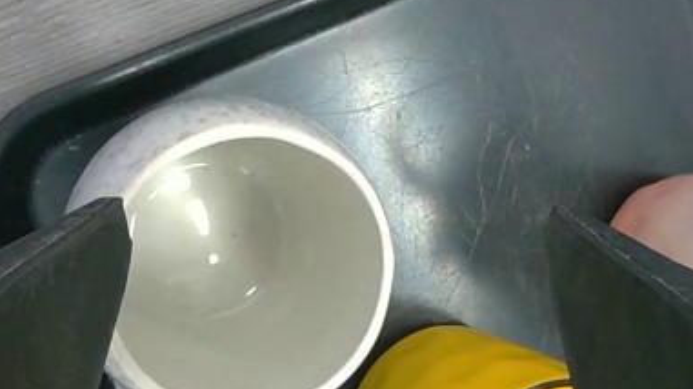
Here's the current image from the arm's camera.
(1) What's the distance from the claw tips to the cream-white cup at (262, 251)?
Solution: About 0.115m.
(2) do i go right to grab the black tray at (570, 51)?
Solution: Yes.
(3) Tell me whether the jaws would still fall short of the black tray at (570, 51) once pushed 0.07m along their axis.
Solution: Yes.
